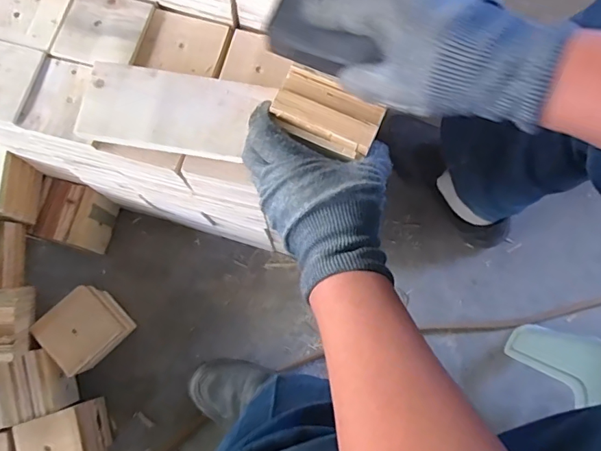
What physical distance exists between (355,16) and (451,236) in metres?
0.53

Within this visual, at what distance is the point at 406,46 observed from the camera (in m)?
0.31

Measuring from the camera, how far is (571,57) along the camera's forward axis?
288 mm

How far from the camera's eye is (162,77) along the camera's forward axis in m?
0.50

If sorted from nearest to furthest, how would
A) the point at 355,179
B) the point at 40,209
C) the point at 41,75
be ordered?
the point at 355,179 < the point at 41,75 < the point at 40,209

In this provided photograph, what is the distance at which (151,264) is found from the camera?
2.559 ft

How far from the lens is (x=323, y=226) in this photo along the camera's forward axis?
0.37m

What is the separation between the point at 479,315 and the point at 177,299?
486 millimetres

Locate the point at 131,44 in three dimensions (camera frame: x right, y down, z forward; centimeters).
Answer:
(-19.0, -20.3, 52.6)

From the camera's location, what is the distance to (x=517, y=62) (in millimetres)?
291

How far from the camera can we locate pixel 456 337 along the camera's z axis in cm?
74.3

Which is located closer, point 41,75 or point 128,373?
point 41,75

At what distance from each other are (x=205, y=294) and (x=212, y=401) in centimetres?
16.7

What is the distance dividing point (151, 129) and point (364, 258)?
10.63 inches

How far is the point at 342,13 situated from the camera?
334mm

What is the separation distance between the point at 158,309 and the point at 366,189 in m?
0.49

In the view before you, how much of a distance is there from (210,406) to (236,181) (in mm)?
372

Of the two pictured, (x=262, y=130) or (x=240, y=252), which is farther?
(x=240, y=252)

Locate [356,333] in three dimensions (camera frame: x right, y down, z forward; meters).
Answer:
(0.038, 0.073, 0.318)

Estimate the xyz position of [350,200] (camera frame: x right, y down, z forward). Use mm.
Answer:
(40, -20, 375)

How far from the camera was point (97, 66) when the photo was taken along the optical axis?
50.2cm

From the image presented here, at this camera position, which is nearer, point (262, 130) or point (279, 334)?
point (262, 130)

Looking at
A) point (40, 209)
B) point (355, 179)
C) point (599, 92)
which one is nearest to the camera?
point (599, 92)
